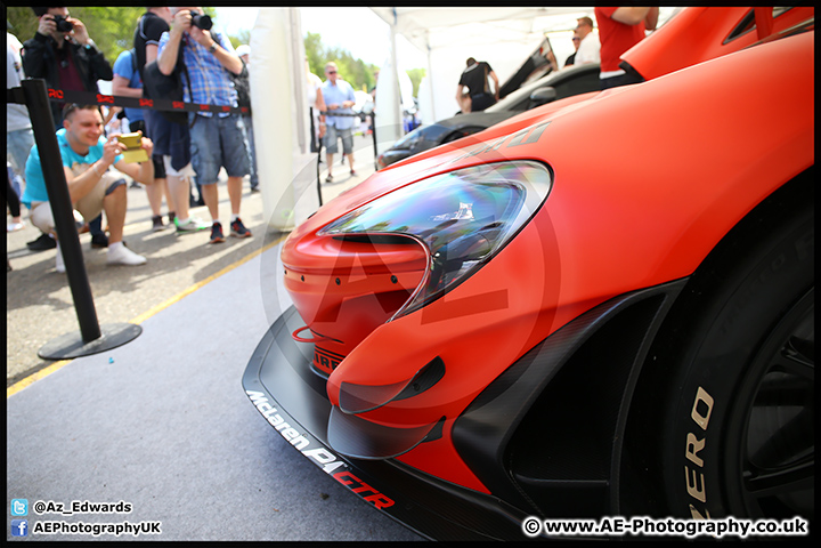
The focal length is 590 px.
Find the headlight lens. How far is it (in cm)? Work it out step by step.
Pixel: (453, 218)
Edges: (320, 234), (551, 184)
Span in pixels = sqrt((551 - 320)**2 + (234 - 184)**2) = 236 px
Actual span ~ 47.9 cm
Distance = focal length * actual span / span in pixels = 590 * 47.9 / 236 = 119.8 cm
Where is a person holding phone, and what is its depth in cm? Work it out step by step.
Pixel: (89, 179)
Edges: (75, 104), (107, 263)
Span in pixels = sqrt((107 - 75)**2 + (263 - 104)**2) = 162 px
Actual span ~ 105.1 cm
Distance = focal length * actual span / span in pixels = 590 * 105.1 / 162 = 382.8 cm
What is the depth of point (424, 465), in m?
1.261
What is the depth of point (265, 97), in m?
4.622
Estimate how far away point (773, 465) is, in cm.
109.6
